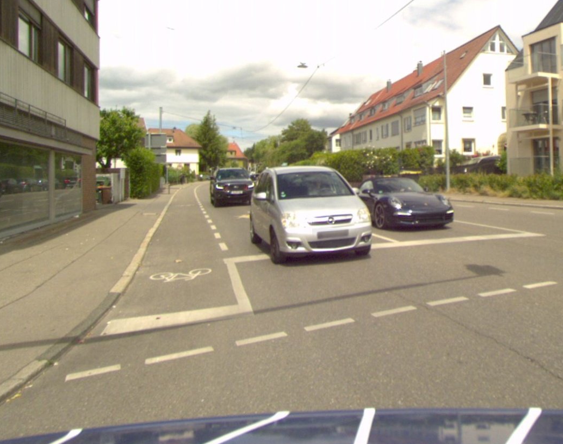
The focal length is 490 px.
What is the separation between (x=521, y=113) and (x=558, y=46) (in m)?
4.40

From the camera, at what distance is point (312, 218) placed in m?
7.79

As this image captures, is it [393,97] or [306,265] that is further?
[393,97]

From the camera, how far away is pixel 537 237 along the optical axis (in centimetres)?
1023

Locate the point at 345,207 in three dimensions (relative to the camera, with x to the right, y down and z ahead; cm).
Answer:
(118, -25, 834)

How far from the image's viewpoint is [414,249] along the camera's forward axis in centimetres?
942

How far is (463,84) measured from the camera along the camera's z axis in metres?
39.2

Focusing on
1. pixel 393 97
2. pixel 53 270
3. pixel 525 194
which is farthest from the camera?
pixel 393 97

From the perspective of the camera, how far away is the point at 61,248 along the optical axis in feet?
40.2

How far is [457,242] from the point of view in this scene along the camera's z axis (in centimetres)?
983

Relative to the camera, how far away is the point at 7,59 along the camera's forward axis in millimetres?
12314

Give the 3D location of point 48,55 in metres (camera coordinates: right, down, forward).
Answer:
(-6.64, -4.98, 15.53)

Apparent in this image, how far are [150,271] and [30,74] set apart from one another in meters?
7.74

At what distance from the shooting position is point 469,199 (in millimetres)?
21641

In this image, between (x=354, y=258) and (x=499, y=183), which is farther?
(x=499, y=183)

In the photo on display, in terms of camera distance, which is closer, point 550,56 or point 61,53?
point 61,53

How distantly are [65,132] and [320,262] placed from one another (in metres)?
13.2

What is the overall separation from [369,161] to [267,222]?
32156 millimetres

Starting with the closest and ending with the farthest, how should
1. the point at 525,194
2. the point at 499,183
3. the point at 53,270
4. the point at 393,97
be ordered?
the point at 53,270 < the point at 525,194 < the point at 499,183 < the point at 393,97

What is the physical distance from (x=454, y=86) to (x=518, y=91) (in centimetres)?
1444

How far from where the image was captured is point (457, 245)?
372 inches

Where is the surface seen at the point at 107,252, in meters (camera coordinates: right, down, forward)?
(-3.53, 0.58, 11.56)

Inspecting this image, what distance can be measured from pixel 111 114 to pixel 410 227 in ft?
81.5
